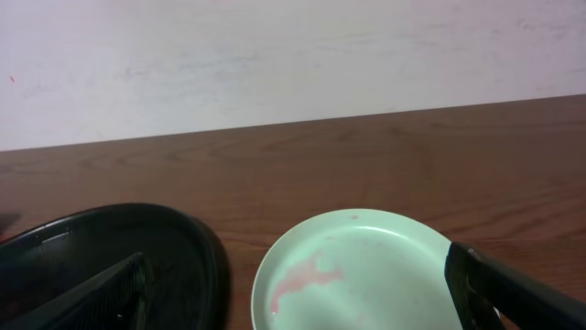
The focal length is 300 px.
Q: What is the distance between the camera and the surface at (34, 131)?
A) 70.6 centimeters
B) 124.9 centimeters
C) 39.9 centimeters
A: A
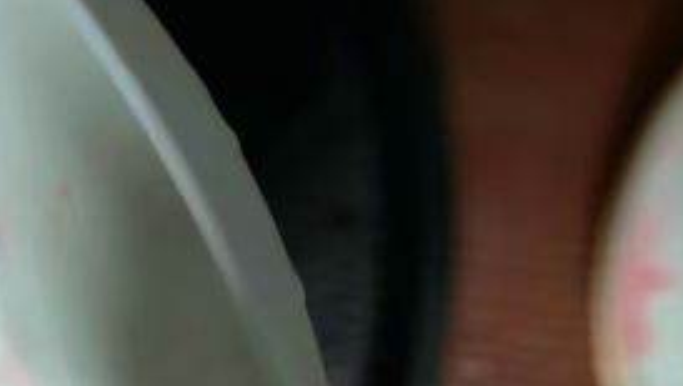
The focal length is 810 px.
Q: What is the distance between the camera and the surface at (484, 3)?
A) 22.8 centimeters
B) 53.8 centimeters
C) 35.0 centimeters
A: A
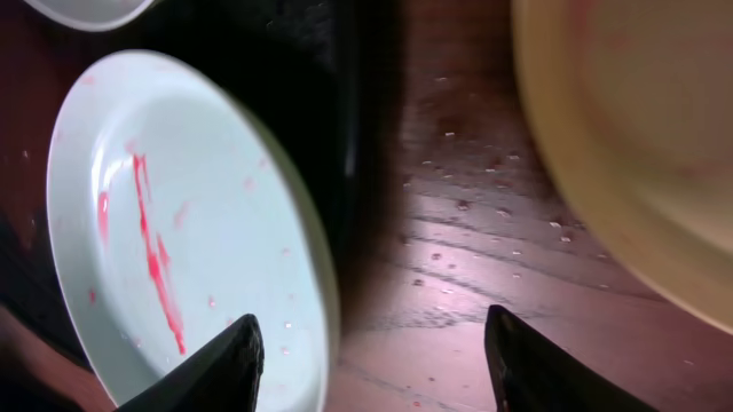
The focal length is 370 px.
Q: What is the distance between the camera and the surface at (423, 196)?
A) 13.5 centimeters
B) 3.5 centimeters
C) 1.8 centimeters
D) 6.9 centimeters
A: A
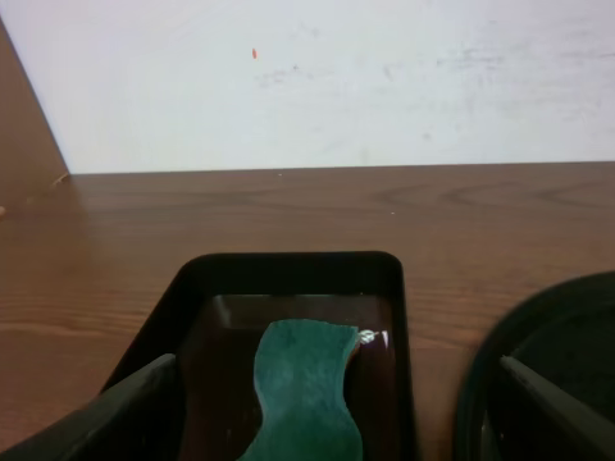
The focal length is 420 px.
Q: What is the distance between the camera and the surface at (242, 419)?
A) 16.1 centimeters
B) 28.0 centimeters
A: B
